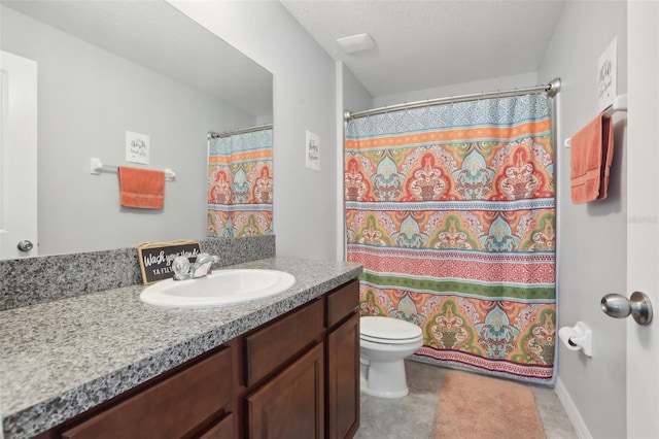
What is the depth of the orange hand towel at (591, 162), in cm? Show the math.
Edge pixels: (601, 112), (601, 199)
Real size ≈ 34.6 cm
Size in the image = 199 - 112 = 87 px
Focal length ≈ 310 px
Depth = focal length * real size / size in the image = 310 * 34.6 / 87 = 123.3 cm
